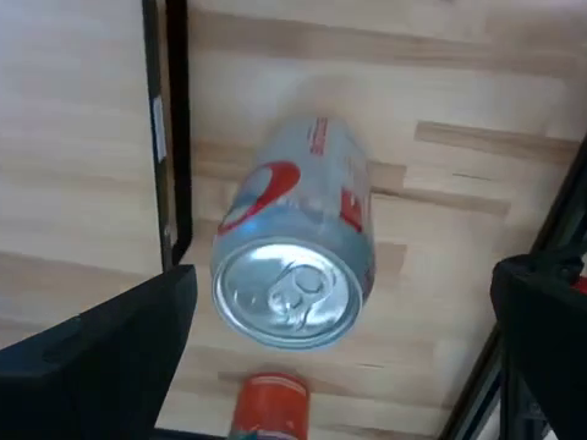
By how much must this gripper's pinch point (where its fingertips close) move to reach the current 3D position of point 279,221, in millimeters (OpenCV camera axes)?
(-21, -18, 28)

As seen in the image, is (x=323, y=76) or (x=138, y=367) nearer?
(x=138, y=367)

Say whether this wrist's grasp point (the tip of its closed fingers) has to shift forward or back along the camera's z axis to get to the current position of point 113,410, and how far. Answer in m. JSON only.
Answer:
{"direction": "back", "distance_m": 0.041}

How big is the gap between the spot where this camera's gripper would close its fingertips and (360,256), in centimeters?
3.3

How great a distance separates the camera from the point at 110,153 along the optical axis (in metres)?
0.21

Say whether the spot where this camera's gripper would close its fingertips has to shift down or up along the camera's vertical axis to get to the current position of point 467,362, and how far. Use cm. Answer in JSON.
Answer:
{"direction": "down", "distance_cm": 10.2}

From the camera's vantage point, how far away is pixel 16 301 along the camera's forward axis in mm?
355

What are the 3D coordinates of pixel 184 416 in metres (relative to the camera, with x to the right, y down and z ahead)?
(-0.113, 0.204, 0.416)

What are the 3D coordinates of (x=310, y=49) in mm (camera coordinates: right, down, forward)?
(9, -94, 218)

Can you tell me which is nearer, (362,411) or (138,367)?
(138,367)

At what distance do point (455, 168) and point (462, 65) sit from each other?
0.06 meters

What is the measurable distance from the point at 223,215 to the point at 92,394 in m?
0.22

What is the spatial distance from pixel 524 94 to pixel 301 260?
0.563 ft

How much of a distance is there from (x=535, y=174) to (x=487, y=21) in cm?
9.7

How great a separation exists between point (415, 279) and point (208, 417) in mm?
268

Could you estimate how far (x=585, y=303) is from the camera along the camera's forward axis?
81 mm

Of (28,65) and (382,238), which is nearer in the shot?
(28,65)

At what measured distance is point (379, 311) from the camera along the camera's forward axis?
12.20 inches

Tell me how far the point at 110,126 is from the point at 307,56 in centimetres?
11.0

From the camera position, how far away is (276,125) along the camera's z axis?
0.24 m

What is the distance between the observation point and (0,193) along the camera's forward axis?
234 millimetres

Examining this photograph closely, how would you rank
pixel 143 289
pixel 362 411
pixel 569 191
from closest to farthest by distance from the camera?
pixel 143 289
pixel 569 191
pixel 362 411

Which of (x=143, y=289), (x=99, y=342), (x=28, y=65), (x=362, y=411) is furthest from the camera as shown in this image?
(x=362, y=411)

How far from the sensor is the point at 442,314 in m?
0.30

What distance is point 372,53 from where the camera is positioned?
214mm

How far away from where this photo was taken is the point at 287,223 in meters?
0.14

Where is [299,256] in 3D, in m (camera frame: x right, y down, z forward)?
(0.002, 0.012, 0.134)
